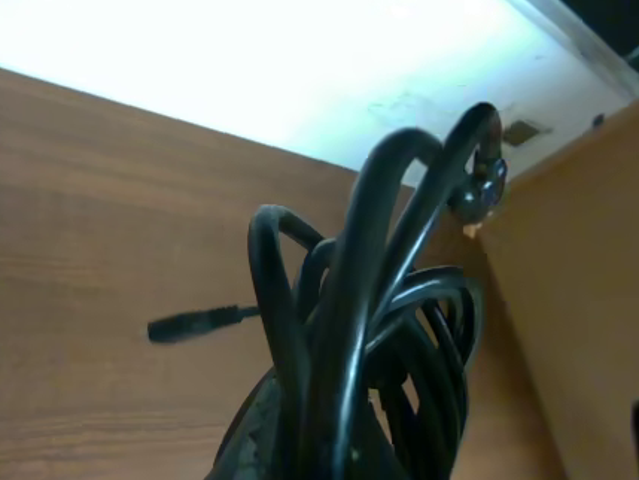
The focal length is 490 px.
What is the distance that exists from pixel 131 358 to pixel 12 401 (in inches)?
4.20

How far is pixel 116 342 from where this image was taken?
0.482 metres

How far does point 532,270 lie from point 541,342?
0.465ft

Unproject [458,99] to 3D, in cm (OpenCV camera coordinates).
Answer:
(21.4, -21.8, 74.6)

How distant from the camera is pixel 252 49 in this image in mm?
585

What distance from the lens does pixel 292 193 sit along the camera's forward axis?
74.6 centimetres

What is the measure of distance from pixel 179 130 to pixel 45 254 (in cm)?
25.7

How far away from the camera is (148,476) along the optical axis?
1.462 feet

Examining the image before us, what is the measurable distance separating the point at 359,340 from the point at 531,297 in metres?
0.987

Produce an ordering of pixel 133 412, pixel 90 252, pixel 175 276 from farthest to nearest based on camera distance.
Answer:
1. pixel 175 276
2. pixel 90 252
3. pixel 133 412

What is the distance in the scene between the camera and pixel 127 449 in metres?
0.445

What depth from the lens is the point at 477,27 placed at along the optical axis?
0.621 metres

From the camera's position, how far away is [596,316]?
872mm

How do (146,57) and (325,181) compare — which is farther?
(325,181)

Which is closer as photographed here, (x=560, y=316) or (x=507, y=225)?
(x=560, y=316)

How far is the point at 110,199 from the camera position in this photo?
54.8cm

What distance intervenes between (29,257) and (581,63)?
2.560 feet

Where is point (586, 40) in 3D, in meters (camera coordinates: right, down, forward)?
(0.406, -0.303, 0.727)

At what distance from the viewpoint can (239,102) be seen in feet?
2.174

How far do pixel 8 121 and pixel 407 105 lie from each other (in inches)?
20.55

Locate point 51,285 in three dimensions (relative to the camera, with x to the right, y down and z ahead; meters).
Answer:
(-0.260, 0.044, 0.468)

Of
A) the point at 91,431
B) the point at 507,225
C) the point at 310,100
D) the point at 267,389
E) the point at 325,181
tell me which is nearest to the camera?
the point at 267,389

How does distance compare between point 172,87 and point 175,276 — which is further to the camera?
point 172,87
